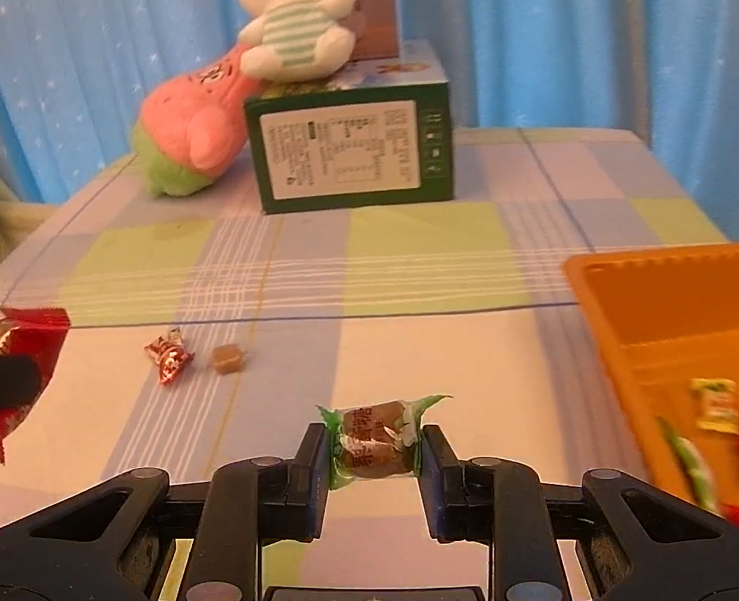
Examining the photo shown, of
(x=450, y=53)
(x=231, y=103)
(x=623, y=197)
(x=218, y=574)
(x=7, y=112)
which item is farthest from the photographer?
(x=7, y=112)

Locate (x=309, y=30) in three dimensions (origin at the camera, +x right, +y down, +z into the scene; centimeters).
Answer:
(-5.9, -26.6, 49.4)

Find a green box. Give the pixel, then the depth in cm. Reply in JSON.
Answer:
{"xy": [353, 149], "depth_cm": 53.5}

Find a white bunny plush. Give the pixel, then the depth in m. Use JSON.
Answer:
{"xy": [299, 9], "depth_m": 0.489}

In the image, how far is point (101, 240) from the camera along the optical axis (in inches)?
22.87

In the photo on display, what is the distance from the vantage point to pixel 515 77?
0.803 m

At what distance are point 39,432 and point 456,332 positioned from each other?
1.077ft

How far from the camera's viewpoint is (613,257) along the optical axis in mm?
351

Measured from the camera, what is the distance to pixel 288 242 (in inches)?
20.82

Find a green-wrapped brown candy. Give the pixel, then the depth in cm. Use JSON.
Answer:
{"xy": [374, 433], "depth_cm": 13.9}

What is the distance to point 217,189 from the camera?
2.129ft

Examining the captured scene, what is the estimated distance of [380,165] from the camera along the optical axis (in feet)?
1.782

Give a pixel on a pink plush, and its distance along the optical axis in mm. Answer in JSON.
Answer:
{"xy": [193, 123], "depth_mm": 581}

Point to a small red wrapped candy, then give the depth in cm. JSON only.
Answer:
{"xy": [169, 361], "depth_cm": 38.9}

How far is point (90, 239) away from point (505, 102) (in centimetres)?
64.6

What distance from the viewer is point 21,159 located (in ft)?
4.128

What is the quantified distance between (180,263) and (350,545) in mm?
344

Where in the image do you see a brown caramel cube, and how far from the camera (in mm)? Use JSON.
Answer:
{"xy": [227, 361], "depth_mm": 389}

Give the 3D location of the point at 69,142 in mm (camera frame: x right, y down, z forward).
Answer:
(-747, -395, 1180)

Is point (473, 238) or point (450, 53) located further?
point (450, 53)

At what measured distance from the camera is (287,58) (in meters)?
0.505

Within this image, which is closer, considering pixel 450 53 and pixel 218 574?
pixel 218 574

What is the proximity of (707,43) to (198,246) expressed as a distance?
0.764 m
